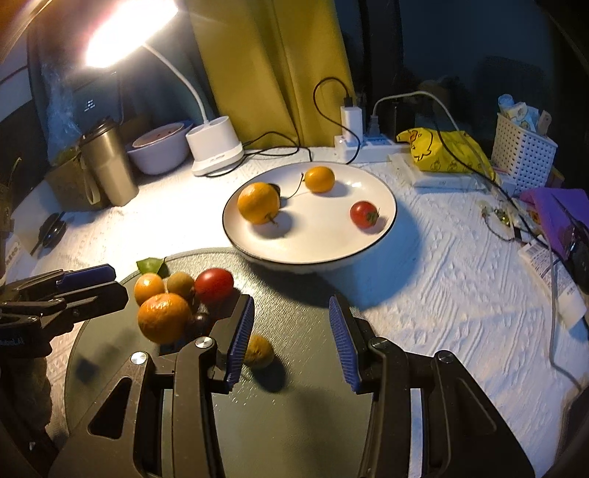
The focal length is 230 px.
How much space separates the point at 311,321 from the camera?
0.523ft

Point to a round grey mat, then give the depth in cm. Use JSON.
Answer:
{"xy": [294, 411], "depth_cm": 11.2}

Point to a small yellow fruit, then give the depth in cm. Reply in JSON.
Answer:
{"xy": [258, 350], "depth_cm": 12.6}

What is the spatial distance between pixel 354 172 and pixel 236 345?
0.798ft

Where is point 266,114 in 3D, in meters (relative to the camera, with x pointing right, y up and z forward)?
(-0.047, 0.232, 0.372)

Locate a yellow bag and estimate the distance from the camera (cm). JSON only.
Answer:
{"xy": [441, 150], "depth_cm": 22.7}

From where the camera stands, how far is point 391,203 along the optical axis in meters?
0.21

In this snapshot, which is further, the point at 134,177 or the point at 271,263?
the point at 134,177

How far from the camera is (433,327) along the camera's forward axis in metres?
0.14

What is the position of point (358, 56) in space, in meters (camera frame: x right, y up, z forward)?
(0.124, 0.344, 0.307)

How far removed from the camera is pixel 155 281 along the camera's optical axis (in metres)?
0.17

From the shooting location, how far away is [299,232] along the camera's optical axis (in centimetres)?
22.6

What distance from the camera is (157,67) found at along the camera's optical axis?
1.074ft

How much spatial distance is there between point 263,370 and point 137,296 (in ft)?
0.41

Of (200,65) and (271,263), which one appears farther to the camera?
(200,65)

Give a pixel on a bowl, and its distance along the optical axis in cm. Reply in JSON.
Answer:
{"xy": [158, 148], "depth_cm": 34.1}

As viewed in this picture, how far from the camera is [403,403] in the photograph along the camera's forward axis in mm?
45

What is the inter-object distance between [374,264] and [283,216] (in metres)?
0.11

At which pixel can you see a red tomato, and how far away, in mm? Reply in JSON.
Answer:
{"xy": [364, 214], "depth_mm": 201}

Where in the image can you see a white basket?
(524, 146)

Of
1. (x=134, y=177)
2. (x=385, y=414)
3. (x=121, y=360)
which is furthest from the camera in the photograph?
(x=134, y=177)

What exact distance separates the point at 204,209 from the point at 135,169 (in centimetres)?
24.5

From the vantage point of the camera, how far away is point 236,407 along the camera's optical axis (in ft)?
0.38
